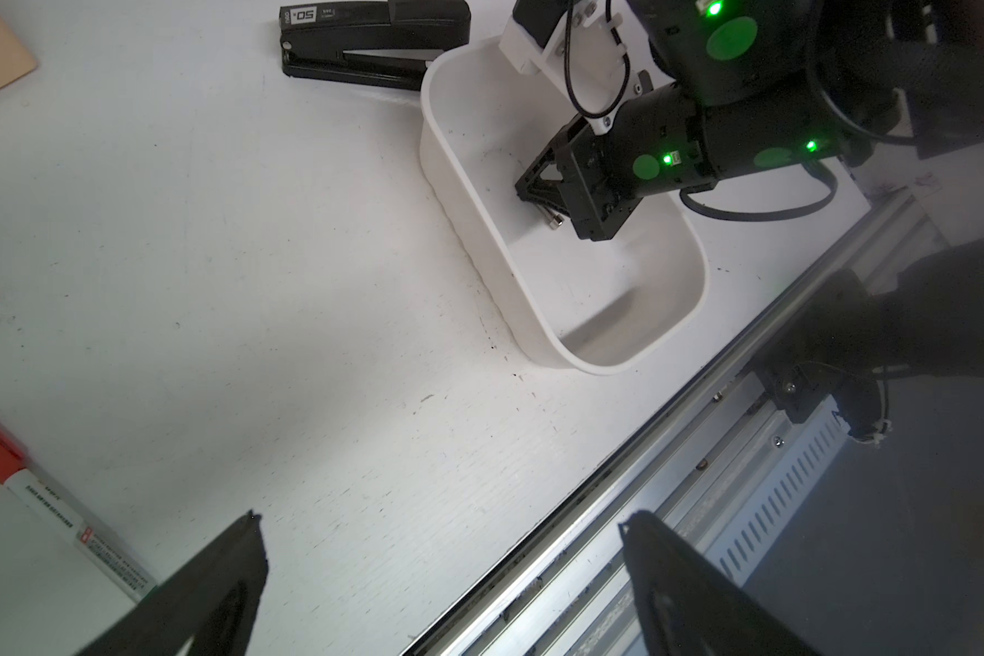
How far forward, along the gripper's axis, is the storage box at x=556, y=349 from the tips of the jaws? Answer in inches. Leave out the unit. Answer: 5.8
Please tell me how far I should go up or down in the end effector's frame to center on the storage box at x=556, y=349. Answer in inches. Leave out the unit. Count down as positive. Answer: 1.5
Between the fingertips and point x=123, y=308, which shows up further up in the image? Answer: point x=123, y=308
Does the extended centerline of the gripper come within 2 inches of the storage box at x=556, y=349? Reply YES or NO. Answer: NO
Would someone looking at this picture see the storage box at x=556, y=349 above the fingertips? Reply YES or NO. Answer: YES
